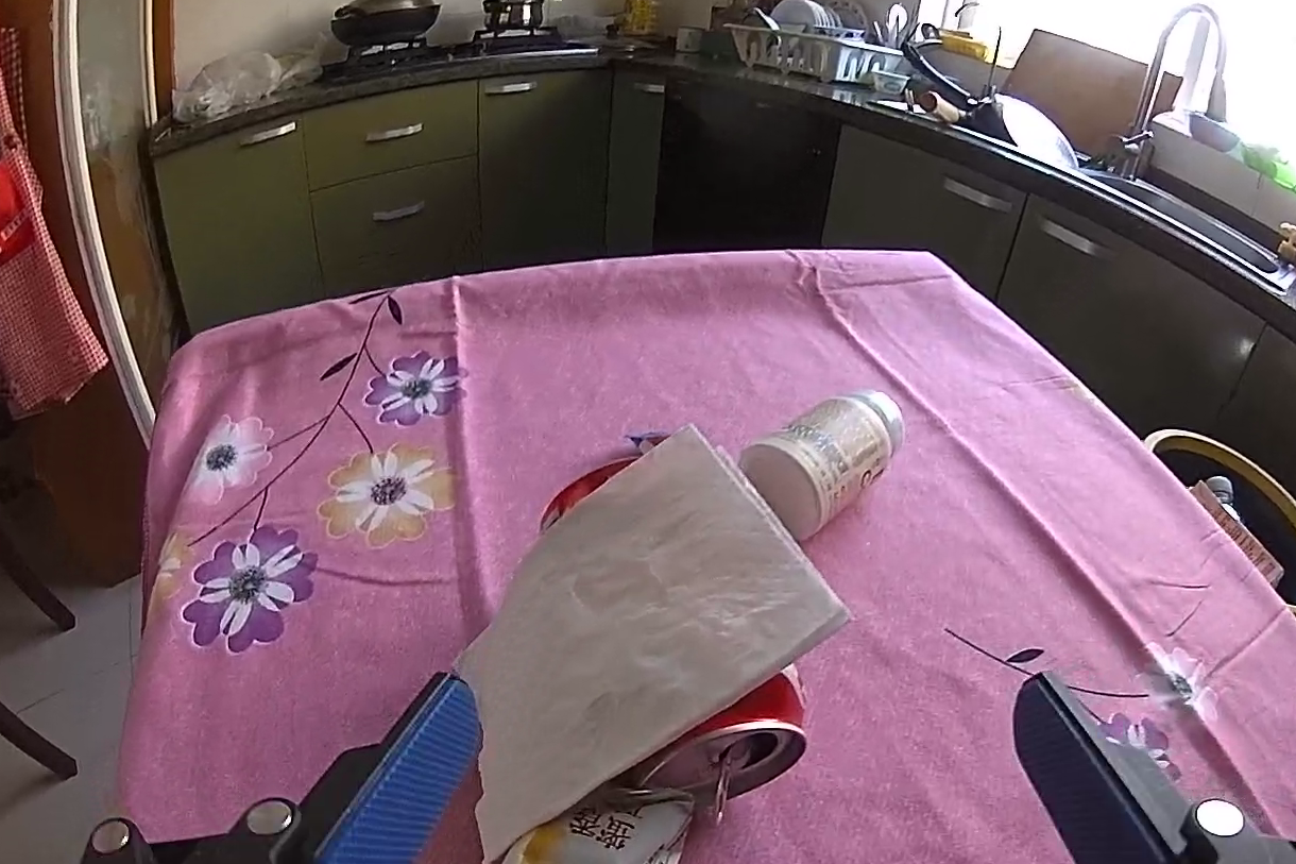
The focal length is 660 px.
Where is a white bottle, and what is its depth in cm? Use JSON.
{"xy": [811, 468], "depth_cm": 26.9}
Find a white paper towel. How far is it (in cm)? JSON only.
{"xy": [669, 592], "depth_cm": 18.3}
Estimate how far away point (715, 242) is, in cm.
150.7
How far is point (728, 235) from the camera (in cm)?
145.9
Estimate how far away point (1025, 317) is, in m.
0.949
